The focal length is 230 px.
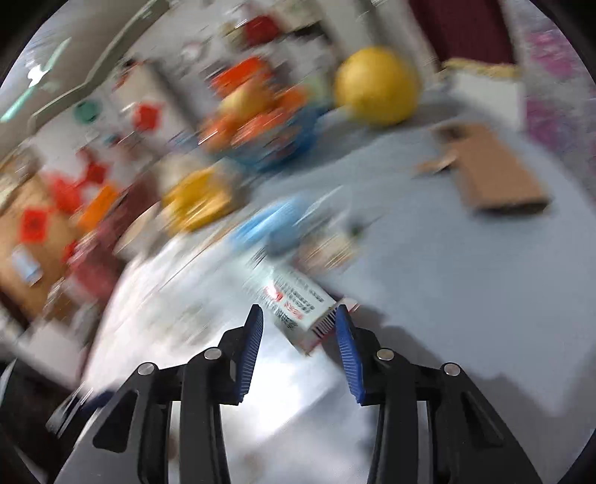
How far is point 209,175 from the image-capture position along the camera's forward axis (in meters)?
0.305

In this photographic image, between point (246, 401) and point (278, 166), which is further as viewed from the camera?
point (278, 166)

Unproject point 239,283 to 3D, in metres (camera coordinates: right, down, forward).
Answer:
(-0.059, 0.030, 0.221)

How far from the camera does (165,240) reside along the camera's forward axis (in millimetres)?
396

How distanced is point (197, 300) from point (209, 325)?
46 mm

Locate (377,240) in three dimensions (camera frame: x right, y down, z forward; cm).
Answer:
(6.4, -1.0, 18.0)

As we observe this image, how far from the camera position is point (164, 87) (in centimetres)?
155.6

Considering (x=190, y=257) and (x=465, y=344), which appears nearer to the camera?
(x=465, y=344)

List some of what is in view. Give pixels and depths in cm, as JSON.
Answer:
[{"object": "white wrapper pack", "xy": [294, 305], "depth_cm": 13.4}]

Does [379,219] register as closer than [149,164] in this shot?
Yes

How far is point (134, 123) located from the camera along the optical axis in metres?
1.676

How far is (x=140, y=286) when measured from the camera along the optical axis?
0.335m

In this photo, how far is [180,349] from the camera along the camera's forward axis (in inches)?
7.87

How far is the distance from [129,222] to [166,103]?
127.1 cm

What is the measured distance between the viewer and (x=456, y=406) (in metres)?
0.046

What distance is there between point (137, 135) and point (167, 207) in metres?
2.603

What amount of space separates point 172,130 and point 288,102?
221.0 cm

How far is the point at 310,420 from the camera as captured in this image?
115 mm
